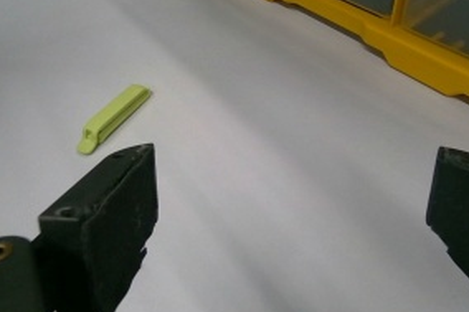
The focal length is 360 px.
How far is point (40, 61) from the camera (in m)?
0.32
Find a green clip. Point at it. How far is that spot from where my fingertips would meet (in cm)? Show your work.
Where the fingertips would meet: pixel (285, 157), depth ≈ 11.2 cm
Green clip: pixel (103, 124), depth ≈ 24.1 cm
Forward = object depth − fingertip depth = 24.1 − 11.2 = 12.9 cm
Right of the fingertips ≈ -11.2 cm
Down from the fingertips ≈ -1.5 cm
Total distance = √(forward² + right² + down²) = √(12.9² + (-11.2)² + (-1.5)²) = 17.1 cm
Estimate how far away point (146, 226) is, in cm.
8.7
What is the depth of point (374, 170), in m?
0.21
